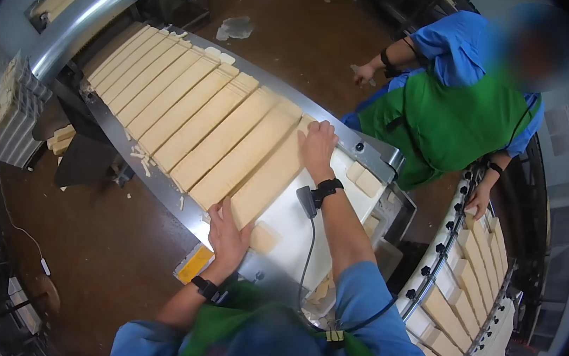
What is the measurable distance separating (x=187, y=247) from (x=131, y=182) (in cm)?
70.2

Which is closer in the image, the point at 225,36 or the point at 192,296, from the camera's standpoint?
the point at 192,296

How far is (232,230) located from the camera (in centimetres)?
47.1

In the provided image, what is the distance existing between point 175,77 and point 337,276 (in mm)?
740

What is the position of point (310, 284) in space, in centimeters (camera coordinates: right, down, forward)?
(7.5, 30.0, 55.6)

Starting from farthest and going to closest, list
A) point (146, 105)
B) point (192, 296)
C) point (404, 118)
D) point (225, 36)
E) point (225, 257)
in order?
point (225, 36)
point (404, 118)
point (146, 105)
point (225, 257)
point (192, 296)

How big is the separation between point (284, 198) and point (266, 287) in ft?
0.829

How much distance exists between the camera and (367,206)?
0.624 m

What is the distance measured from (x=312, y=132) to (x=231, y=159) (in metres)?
0.220

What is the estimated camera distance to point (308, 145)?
1.732ft

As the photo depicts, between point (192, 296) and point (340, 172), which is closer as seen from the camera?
point (192, 296)

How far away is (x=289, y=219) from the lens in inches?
22.53

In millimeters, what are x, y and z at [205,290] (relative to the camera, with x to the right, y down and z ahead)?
(-163, 235, 387)

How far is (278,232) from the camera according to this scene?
0.561 metres

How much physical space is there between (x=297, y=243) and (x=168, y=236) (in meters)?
1.219

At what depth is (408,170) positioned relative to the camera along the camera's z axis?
0.780m

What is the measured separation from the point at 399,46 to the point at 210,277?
3.059 ft

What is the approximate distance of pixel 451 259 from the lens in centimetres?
66.7

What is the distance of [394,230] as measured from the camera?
1.613 metres

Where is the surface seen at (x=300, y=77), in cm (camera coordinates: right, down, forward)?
(15.2, -93.9, 186.9)

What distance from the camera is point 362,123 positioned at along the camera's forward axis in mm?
904

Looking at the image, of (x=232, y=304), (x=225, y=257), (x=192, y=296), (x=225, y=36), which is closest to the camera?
(x=192, y=296)

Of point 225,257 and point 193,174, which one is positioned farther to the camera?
point 193,174
